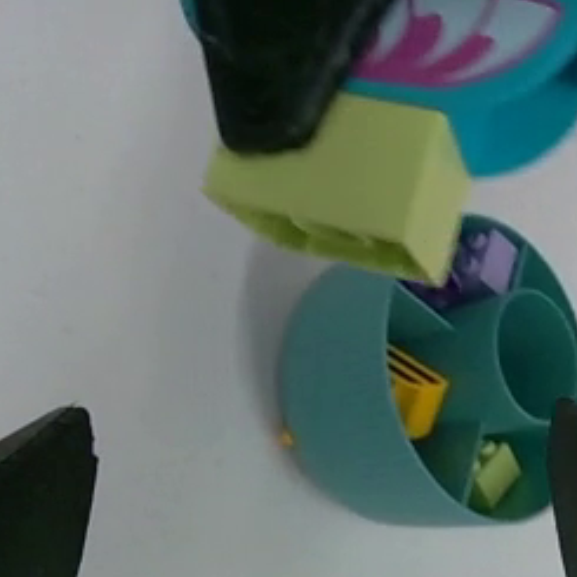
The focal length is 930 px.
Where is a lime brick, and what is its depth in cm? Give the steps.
Position in the image: (340, 194)
Edge pixels: (252, 153), (463, 205)
Size in pixels = sqrt((463 - 252)^2 + (205 - 153)^2) = 217 px
Physical size: about 3.1 cm
Distance from the camera = focal length * physical size / size in pixels = 930 * 3.1 / 217 = 13.3 cm
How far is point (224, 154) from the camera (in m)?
0.13
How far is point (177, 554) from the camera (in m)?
0.41
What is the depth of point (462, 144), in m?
0.14
